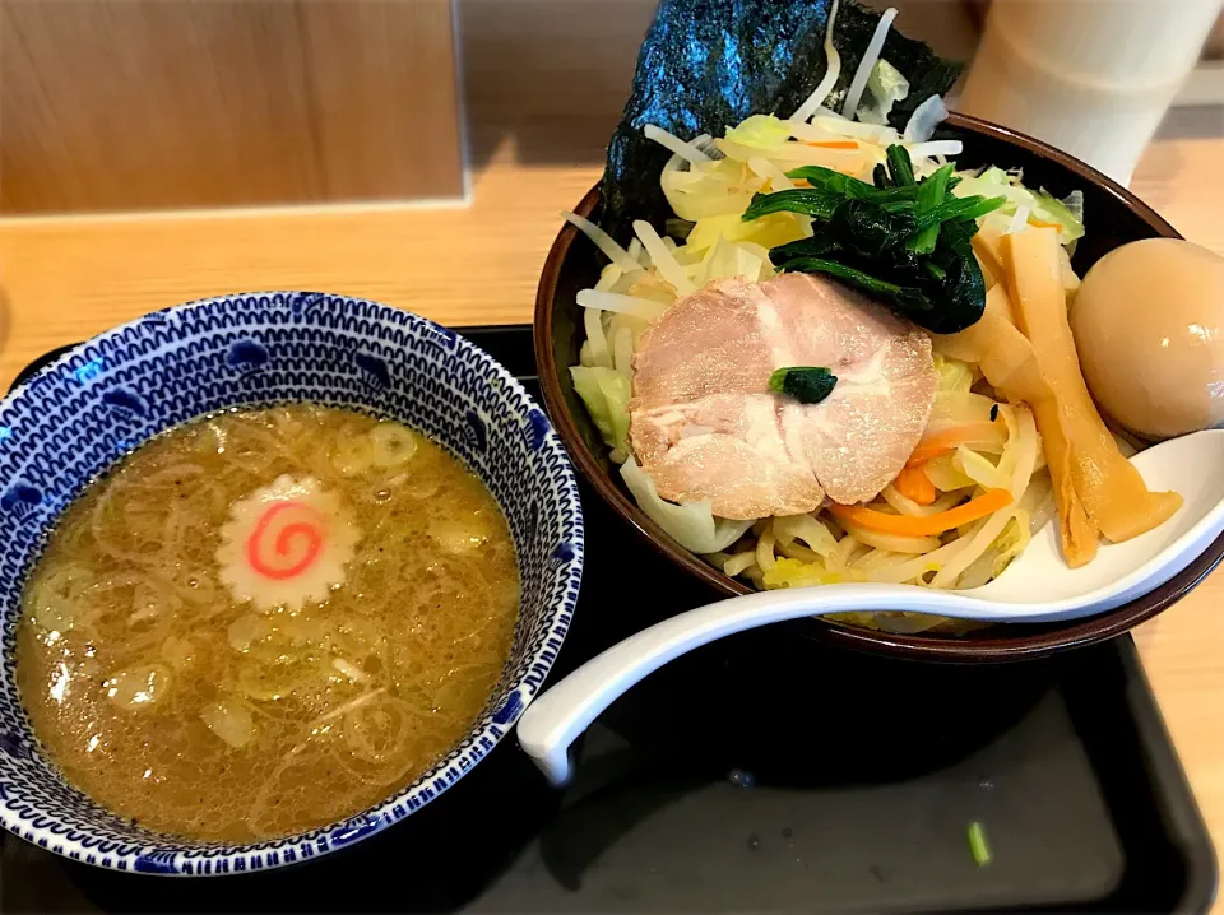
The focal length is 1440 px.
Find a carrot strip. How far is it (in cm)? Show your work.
Position in the image: (927, 521)
Endpoints: (835, 516), (1010, 504)
Size in the image = sqrt((1010 - 835)^2 + (516 - 504)^2) = 175 px
Real size ≈ 4.3 cm
Depth = focal length * real size / size in the image = 1440 * 4.3 / 175 = 35.4 cm
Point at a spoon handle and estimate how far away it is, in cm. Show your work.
Position in the image: (667, 645)
Endpoints: (518, 729), (912, 588)
Size in the image = sqrt((912 - 518)^2 + (729 - 588)^2) = 418 px
Real size ≈ 8.8 cm
Depth = focal length * real size / size in the image = 1440 * 8.8 / 418 = 30.3 cm
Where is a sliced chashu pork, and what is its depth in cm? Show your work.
Position in the image: (768, 428)
Endpoints: (630, 410), (936, 382)
Size in the image = sqrt((936 - 630)^2 + (410 - 382)^2) = 307 px
Real size ≈ 7.7 cm
Depth = focal length * real size / size in the image = 1440 * 7.7 / 307 = 36.1 cm
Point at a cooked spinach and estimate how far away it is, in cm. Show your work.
Position in the image: (889, 237)
Endpoints: (759, 194), (983, 280)
Size in the image = sqrt((983 - 759)^2 + (280 - 194)^2) = 240 px
Real size ≈ 6.0 cm
Depth = focal length * real size / size in the image = 1440 * 6.0 / 240 = 36.0 cm
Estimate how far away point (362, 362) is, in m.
0.350
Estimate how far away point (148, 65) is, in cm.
43.1
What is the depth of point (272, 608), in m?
0.329
